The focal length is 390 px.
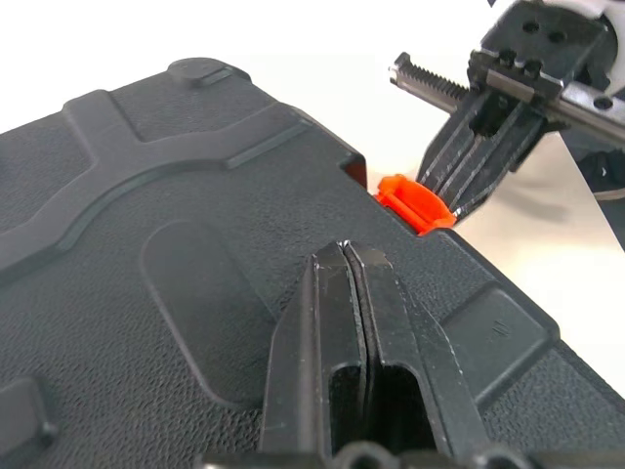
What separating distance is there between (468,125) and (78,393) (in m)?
0.147

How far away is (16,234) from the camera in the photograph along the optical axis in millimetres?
113

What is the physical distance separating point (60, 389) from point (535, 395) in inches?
4.28

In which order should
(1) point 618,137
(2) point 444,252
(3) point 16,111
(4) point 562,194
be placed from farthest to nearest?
(3) point 16,111, (4) point 562,194, (1) point 618,137, (2) point 444,252

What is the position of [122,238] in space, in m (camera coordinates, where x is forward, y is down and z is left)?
(0.111, 0.000, 0.055)

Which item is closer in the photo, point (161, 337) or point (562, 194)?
point (161, 337)

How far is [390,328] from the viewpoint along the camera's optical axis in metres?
0.064

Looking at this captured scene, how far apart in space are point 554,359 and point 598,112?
9.5 centimetres

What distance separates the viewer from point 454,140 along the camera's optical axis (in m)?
0.143

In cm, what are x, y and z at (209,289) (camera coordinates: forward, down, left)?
(10.0, 1.3, 2.6)

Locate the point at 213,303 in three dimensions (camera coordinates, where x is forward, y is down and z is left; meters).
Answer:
(0.097, 0.017, 0.025)

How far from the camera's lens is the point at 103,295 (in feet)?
0.330

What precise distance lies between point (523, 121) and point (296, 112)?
0.271ft

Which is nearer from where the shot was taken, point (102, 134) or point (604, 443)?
point (604, 443)

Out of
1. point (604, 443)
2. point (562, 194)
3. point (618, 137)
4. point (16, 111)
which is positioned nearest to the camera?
point (604, 443)

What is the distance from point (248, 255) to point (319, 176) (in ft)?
0.119

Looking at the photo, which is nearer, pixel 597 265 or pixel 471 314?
pixel 471 314

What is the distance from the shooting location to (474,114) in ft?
0.467

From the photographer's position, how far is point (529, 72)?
0.431ft

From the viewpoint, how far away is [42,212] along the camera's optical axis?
118mm

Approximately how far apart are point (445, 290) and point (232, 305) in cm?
5.5

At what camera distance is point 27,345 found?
0.310ft

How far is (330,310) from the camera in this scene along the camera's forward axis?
0.220 feet
